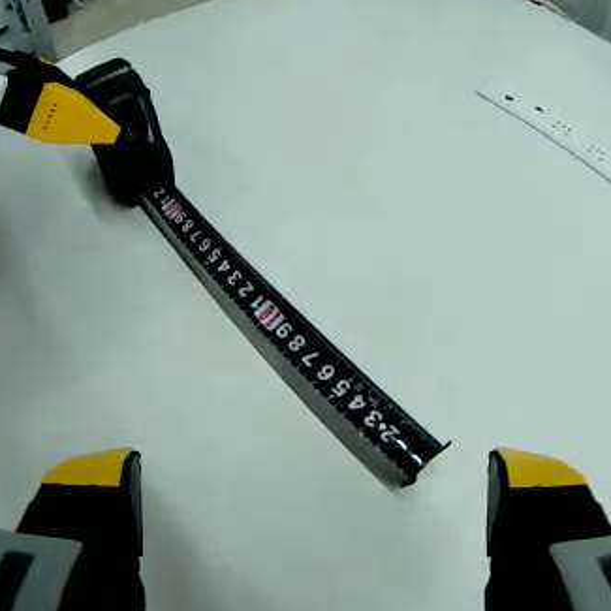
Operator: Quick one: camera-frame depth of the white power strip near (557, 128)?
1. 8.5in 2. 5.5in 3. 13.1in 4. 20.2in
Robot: 3.
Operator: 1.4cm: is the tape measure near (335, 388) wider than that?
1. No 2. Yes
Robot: 2.
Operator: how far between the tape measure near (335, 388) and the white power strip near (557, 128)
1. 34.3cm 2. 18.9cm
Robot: 1.
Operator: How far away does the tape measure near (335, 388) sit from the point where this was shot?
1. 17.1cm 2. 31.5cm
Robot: 1.
